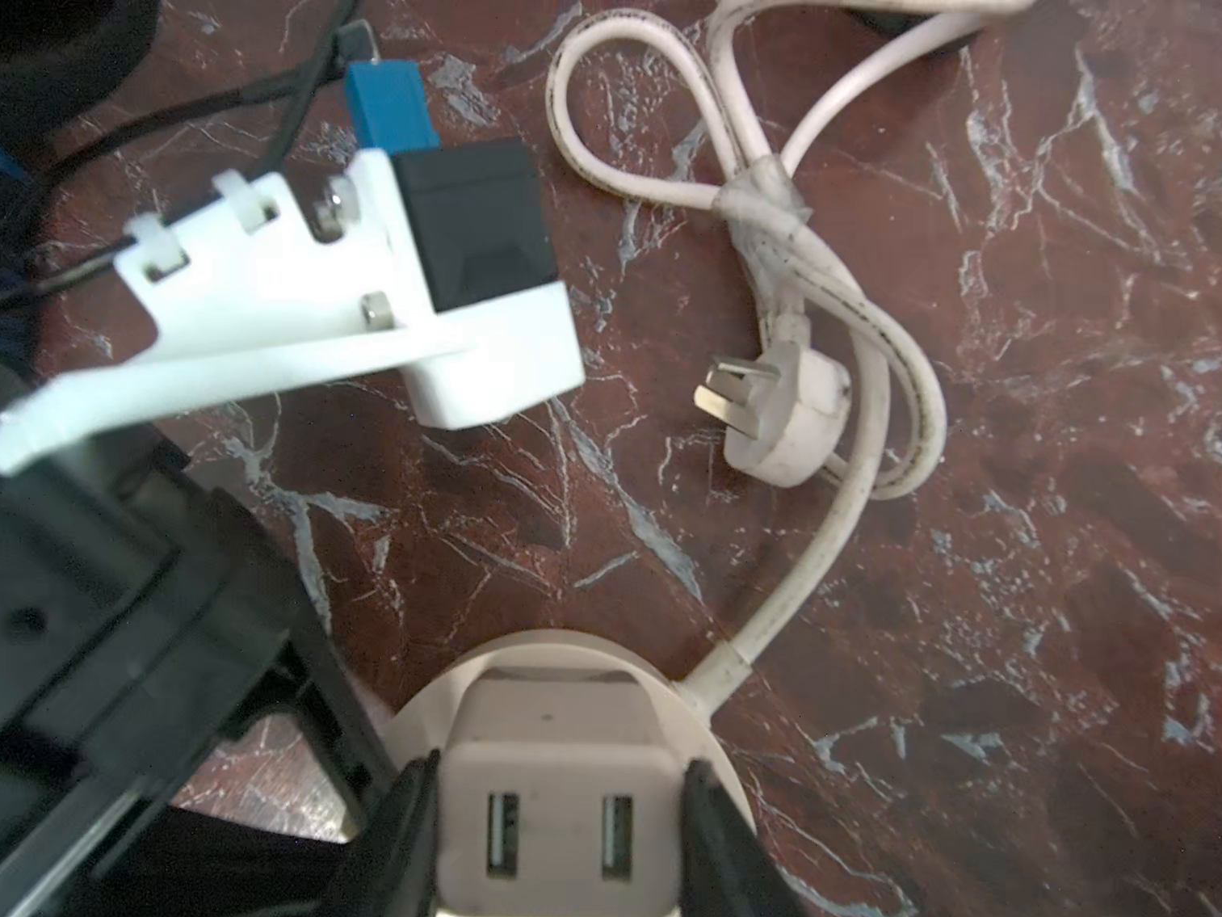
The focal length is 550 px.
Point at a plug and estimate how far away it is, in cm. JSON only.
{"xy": [778, 398], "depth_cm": 14.9}
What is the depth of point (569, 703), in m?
0.102
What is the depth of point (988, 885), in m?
0.153
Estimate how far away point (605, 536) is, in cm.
17.1
